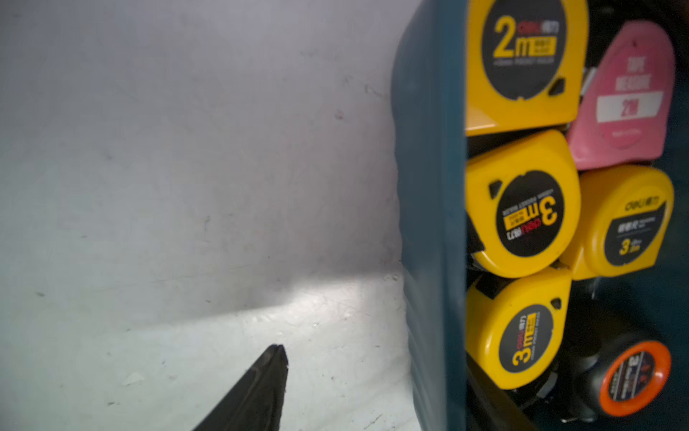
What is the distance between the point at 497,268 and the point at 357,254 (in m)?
0.06

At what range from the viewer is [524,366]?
0.365 ft

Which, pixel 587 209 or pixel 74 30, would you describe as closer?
pixel 74 30

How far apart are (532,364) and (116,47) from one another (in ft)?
0.66

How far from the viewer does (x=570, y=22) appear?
0.257 feet

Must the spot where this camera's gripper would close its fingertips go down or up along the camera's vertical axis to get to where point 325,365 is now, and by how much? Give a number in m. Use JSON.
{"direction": "down", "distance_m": 0.023}

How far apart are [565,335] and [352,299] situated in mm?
115

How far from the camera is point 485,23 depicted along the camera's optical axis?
7.3 cm

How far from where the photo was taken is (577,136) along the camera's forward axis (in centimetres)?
9.2

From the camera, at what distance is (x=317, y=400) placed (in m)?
0.13

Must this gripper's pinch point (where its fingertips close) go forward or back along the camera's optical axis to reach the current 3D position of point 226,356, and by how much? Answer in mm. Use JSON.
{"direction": "forward", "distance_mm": 18}

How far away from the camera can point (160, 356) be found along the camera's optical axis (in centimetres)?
10.6

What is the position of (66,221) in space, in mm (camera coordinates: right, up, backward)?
(-104, -2, -88)

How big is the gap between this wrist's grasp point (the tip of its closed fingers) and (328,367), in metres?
0.04

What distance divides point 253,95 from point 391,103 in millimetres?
55

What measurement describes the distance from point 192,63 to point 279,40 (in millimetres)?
32

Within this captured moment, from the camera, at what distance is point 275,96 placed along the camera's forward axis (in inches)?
3.69

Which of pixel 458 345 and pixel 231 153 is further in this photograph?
pixel 231 153

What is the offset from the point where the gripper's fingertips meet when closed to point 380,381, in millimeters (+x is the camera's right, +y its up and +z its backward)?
(16, -38, -42)

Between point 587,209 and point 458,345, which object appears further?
point 587,209

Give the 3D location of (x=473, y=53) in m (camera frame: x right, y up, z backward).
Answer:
(0.037, 0.047, -0.075)

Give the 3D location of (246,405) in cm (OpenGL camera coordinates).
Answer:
(-2.9, -4.8, -6.5)

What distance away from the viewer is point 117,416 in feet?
0.35

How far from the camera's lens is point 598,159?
96mm

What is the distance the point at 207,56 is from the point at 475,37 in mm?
90
